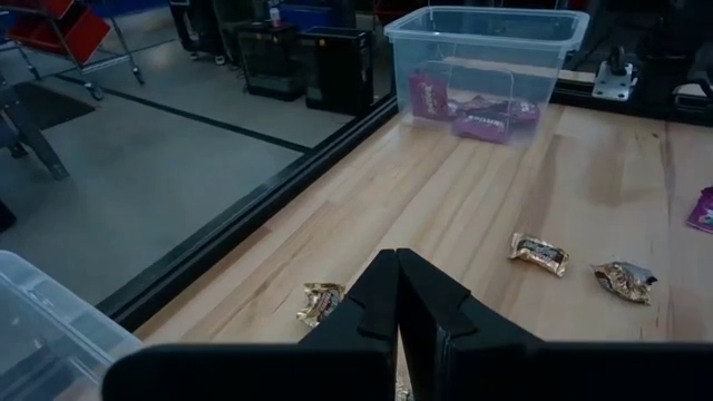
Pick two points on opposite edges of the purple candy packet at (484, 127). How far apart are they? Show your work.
Physical span ≈ 8.1 cm
Edges: (453, 122), (509, 132)
Span in the image = √((509 - 453)² + (132 - 122)²) = 57 px
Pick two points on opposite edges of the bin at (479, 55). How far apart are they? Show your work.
Physical span ≈ 21.9 cm
Edges: (394, 71), (556, 77)
Span in the image = √((556 - 394)² + (77 - 71)²) = 162 px
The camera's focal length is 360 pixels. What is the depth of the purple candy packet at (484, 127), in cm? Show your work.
Distance = focal length × physical span / span in the image = 360 × 8.1 / 57 = 51.2 cm
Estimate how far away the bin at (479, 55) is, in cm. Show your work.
Distance = focal length × physical span / span in the image = 360 × 21.9 / 162 = 48.7 cm
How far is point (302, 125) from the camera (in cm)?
252.4
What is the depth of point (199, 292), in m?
0.345
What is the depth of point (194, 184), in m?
2.015
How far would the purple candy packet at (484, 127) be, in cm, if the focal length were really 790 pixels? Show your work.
Distance = focal length × physical span / span in the image = 790 × 8.1 / 57 = 112.3 cm
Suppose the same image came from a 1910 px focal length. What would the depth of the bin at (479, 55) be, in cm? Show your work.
Distance = focal length × physical span / span in the image = 1910 × 21.9 / 162 = 258.2 cm
